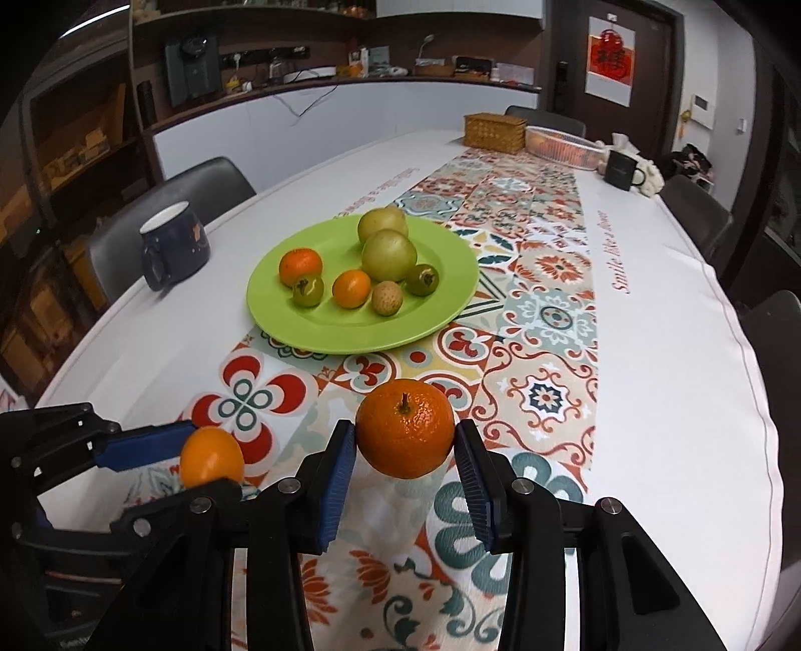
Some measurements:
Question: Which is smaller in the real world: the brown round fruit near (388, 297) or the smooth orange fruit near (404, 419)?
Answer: the brown round fruit

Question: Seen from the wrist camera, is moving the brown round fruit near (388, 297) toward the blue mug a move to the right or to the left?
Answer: left

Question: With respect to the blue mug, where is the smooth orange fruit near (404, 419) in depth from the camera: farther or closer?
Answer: closer

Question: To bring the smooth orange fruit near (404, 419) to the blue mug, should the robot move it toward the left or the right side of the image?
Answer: left

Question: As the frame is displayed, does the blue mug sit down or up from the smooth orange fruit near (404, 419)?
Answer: up

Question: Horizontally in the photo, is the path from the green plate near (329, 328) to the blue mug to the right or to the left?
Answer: left

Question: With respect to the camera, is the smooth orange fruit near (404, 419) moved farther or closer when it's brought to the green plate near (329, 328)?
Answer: farther

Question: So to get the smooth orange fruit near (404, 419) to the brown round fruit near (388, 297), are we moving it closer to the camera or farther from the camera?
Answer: farther

